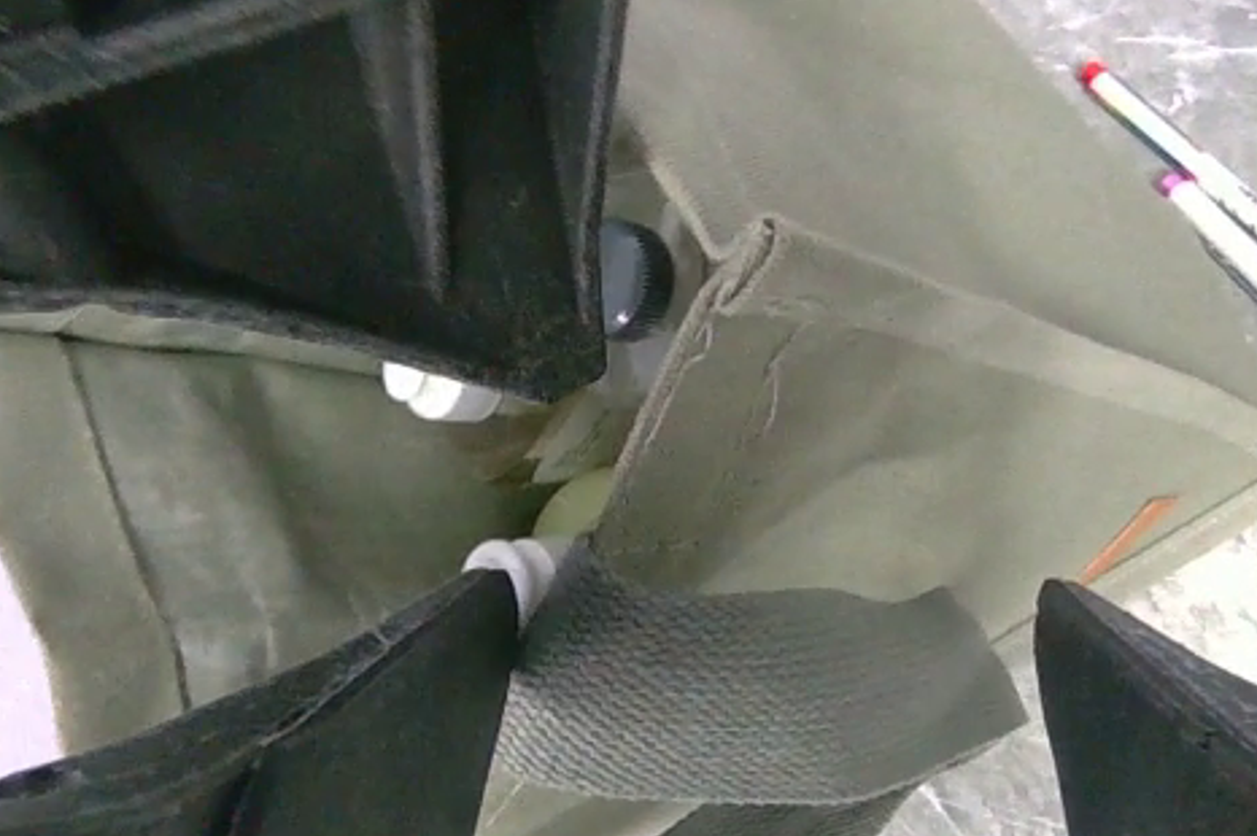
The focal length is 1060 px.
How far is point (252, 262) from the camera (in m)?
0.115
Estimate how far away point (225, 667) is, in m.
0.273
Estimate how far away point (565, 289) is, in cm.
14.7
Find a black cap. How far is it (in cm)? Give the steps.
Pixel: (637, 273)
Edge pixels: (635, 224), (640, 337)
Size in the image = sqrt((640 - 635)^2 + (337 - 224)^2) = 113 px
Physical size: about 3.3 cm
Depth = focal length * physical size / size in the image = 1060 * 3.3 / 113 = 31.0 cm
